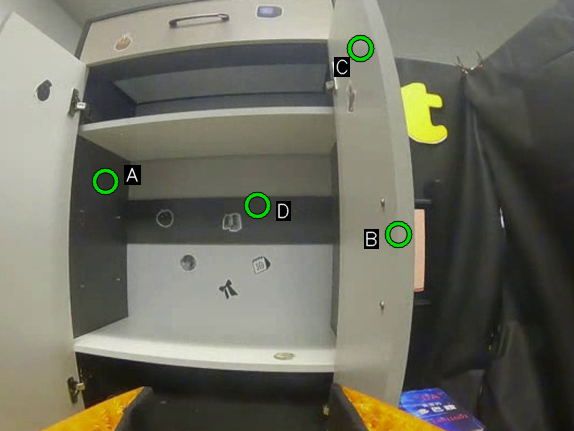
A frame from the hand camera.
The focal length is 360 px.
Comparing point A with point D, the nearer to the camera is point A.
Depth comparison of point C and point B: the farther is point C.
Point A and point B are 55.1 centimeters apart.
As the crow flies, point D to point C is 43.9 centimeters.
